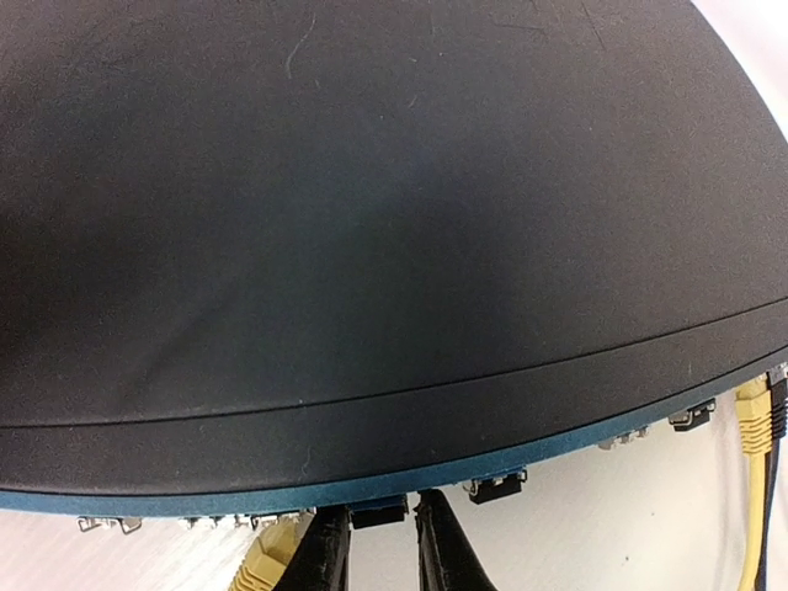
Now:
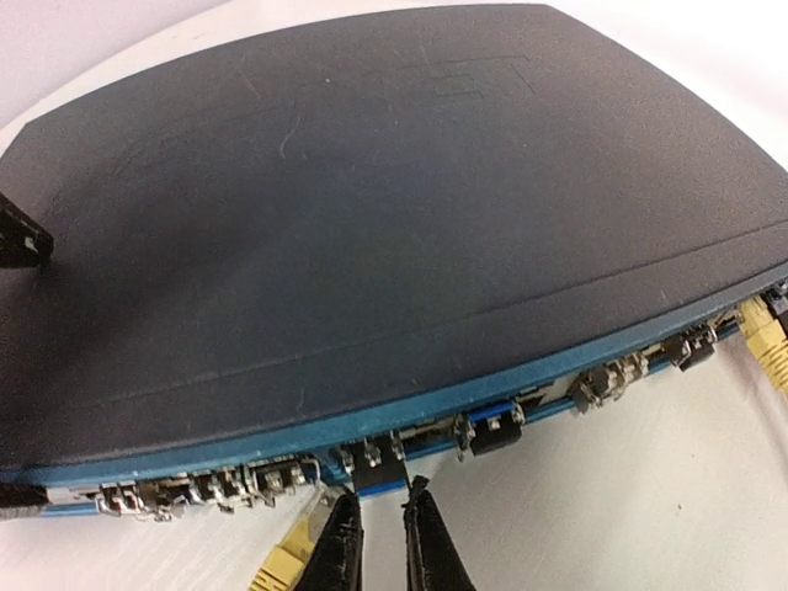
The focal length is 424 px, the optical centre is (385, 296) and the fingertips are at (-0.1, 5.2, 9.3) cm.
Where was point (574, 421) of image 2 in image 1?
[566, 463]
